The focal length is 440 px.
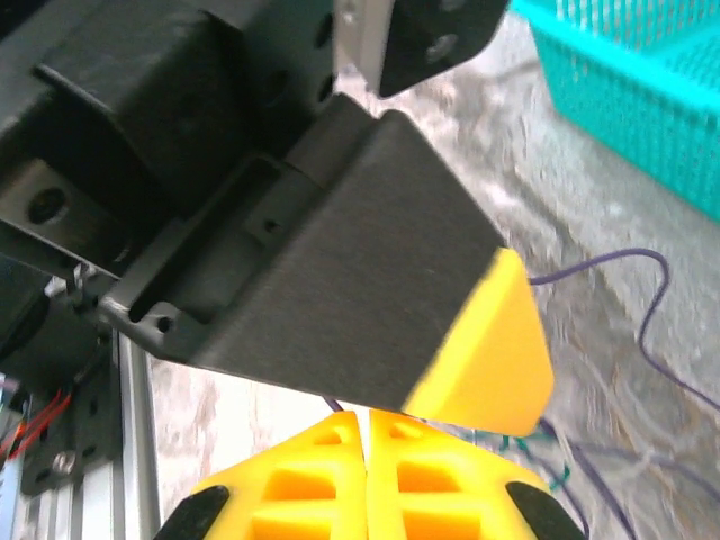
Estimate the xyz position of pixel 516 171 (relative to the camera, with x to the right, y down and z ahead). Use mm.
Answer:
(128, -82, 362)

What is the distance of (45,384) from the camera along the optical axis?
0.320m

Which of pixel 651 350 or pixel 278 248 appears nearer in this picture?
pixel 278 248

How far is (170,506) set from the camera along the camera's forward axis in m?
0.269

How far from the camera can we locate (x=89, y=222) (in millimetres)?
68

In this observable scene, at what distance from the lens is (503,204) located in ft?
1.131

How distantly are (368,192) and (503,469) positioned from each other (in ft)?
0.164

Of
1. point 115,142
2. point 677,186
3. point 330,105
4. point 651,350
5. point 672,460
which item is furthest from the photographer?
point 677,186

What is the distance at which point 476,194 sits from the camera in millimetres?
359

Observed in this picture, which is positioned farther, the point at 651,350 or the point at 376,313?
the point at 651,350

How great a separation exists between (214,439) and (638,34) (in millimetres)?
477

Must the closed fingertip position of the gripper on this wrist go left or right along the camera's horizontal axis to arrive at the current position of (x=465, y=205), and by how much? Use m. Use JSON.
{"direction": "right", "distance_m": 0.018}

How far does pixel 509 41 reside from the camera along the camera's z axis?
477mm

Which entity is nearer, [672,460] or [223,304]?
[223,304]

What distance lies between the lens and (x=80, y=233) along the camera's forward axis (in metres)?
0.068

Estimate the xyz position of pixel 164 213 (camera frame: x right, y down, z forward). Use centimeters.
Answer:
(-3.6, -1.1, 8.0)

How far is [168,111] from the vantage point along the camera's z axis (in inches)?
2.39

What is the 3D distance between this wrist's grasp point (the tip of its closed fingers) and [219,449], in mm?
227

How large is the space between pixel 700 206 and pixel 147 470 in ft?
1.329

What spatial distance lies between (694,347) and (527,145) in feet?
0.676

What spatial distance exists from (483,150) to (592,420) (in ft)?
0.796

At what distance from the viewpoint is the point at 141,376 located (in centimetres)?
33.8

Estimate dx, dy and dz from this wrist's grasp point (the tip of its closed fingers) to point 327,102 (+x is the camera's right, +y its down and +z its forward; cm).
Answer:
(-0.8, -7.2, 0.2)

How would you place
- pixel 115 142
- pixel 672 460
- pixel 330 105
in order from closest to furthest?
1. pixel 115 142
2. pixel 330 105
3. pixel 672 460

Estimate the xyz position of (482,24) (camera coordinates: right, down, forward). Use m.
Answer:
(0.033, -0.068, 0.121)

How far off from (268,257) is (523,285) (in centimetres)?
4.5

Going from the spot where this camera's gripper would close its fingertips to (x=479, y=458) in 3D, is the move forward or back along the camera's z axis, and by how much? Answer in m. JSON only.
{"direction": "back", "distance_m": 0.023}
